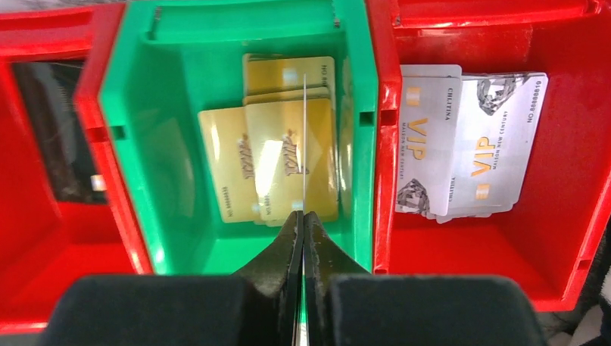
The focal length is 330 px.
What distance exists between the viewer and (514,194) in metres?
0.221

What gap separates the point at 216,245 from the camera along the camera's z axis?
0.251 m

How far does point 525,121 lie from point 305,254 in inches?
7.11

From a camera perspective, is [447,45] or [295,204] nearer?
[447,45]

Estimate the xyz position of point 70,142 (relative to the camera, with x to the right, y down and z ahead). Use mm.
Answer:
(-151, -19, 209)

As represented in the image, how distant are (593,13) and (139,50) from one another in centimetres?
21.7

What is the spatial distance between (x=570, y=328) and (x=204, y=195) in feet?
1.067

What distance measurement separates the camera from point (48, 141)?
211mm

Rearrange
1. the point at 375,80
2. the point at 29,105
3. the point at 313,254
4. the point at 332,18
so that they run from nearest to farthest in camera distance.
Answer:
1. the point at 313,254
2. the point at 375,80
3. the point at 332,18
4. the point at 29,105

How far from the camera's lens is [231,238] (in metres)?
0.255

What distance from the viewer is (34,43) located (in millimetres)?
167

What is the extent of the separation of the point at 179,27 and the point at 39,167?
148mm

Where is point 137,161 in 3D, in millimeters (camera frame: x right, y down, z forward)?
(-80, -5, 155)

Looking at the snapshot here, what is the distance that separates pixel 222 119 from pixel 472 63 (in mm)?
164

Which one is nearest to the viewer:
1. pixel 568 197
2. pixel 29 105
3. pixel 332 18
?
pixel 332 18

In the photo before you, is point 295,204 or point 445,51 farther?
point 295,204

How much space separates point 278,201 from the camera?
9.24 inches

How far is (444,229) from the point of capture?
0.246 meters

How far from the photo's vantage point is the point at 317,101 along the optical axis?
0.682ft

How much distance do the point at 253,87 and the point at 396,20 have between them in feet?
0.306

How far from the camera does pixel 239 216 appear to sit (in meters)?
0.243

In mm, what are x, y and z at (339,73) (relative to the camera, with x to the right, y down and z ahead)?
(20, -59, 195)
